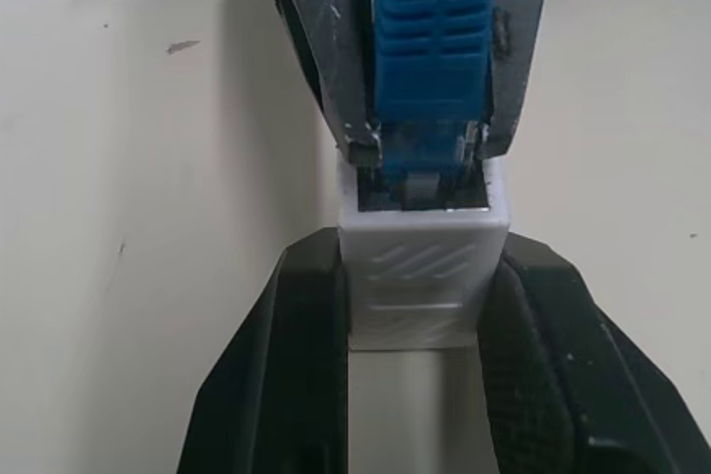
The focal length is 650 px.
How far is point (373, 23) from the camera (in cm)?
6.6
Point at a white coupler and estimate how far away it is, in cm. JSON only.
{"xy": [425, 239], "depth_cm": 7.8}
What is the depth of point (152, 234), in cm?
11.0
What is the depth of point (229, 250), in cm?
10.9
